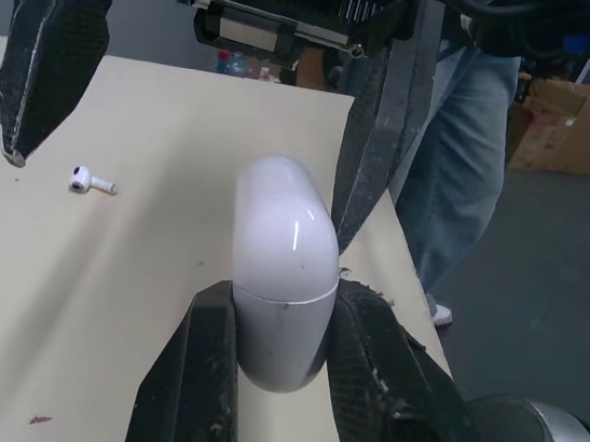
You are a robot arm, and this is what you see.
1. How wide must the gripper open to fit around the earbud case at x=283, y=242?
about 2.0 cm
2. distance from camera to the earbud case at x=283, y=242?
about 7.5 cm
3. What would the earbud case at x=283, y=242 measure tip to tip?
about 5.0 cm
